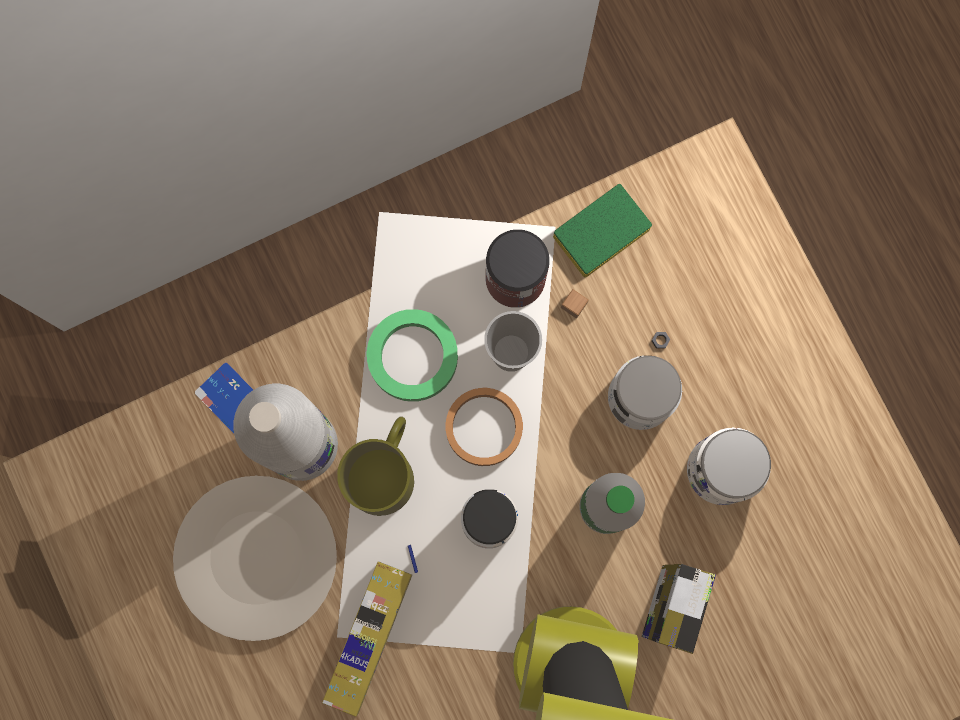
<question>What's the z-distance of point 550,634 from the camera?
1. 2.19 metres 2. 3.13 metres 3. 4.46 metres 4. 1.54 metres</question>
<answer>4</answer>
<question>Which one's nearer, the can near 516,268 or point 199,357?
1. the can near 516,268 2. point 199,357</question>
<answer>1</answer>
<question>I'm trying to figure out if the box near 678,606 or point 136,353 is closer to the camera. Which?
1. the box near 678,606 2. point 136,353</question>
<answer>1</answer>
